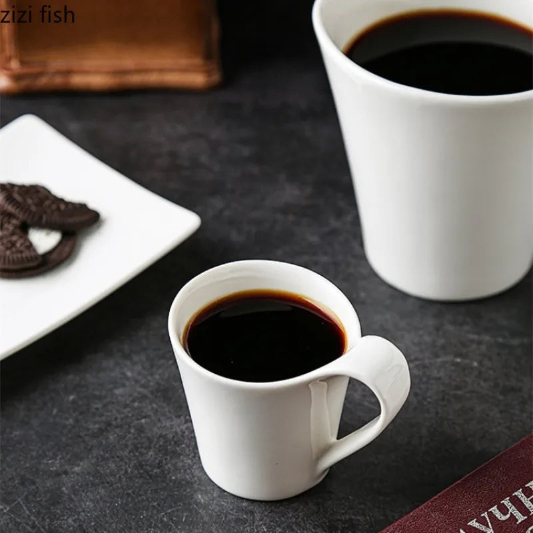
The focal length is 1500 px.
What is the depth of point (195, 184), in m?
0.69
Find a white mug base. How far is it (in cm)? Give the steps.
Position in the image: (263, 493)
Edge pixels: (216, 485), (324, 477)
Size in the image = √((324 − 216)² + (485 − 477)²) = 108 px
True size ≈ 4.0 cm
Depth = focal length × true size ÷ size in the image = 1500 × 4.0 ÷ 108 = 55.6 cm
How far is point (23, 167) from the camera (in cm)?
67.7
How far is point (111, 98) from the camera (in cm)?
74.2
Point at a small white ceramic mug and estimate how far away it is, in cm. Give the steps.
Position in the image: (282, 410)
Edge pixels: (250, 262), (304, 490)
Size in the image = √((304 − 250)² + (490 − 262)²) = 234 px
True size ≈ 8.1 cm
Depth = focal length × true size ÷ size in the image = 1500 × 8.1 ÷ 234 = 51.9 cm
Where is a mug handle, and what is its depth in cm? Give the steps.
Position in the image: (380, 382)
Edge pixels: (322, 472), (388, 342)
Size in the image = √((388 − 322)² + (472 − 342)²) = 146 px
True size ≈ 4.8 cm
Depth = focal length × true size ÷ size in the image = 1500 × 4.8 ÷ 146 = 49.3 cm
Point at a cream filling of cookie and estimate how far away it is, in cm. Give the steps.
Position in the image: (44, 239)
Edge pixels: (28, 237), (59, 240)
Size in the image = √((59 − 28)² + (240 − 237)²) = 31 px
True size ≈ 1.3 cm
Depth = focal length × true size ÷ size in the image = 1500 × 1.3 ÷ 31 = 62.9 cm
